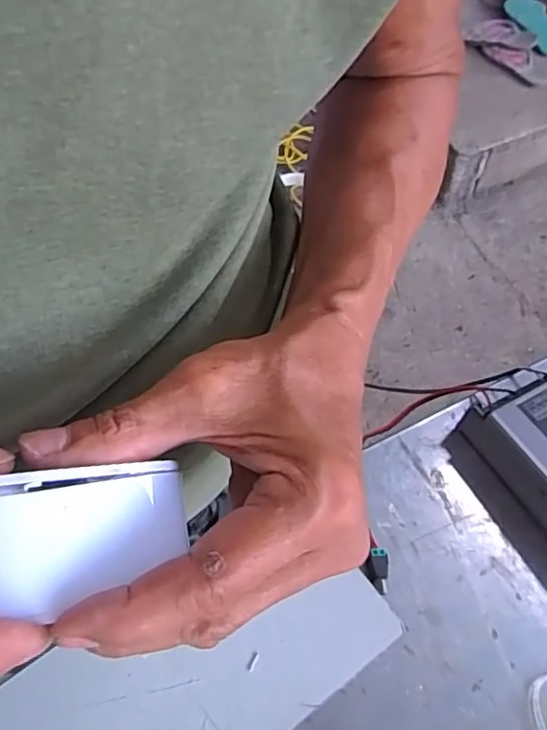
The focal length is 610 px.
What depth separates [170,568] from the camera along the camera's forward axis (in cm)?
17.5

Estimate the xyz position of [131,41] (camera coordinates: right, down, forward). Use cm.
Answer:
(-4.0, -9.0, 17.7)

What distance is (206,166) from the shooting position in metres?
0.222

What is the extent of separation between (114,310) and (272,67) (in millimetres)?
105

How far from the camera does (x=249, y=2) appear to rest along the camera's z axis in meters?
0.192

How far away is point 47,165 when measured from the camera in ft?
0.624

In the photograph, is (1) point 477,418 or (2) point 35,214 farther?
(1) point 477,418

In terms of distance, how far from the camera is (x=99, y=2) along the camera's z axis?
164mm

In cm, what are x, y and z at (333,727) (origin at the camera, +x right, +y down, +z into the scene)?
(4.0, 24.3, 39.4)

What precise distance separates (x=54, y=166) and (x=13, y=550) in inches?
4.69

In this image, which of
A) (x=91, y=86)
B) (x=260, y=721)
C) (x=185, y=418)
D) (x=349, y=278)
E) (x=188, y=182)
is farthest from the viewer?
(x=260, y=721)

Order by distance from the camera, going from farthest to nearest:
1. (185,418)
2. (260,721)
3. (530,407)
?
(530,407), (260,721), (185,418)

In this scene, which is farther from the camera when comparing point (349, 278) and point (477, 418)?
point (477, 418)

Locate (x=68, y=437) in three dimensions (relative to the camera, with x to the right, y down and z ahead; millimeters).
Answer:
(-68, 24, 196)

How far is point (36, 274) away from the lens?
221 millimetres

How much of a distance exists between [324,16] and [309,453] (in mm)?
145

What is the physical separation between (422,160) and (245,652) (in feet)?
1.080

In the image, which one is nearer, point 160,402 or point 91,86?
point 91,86

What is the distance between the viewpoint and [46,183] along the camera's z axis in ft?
0.639

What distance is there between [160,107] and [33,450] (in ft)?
0.379

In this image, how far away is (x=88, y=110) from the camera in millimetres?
183

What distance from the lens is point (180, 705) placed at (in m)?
0.389

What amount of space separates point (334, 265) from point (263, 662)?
0.932 feet
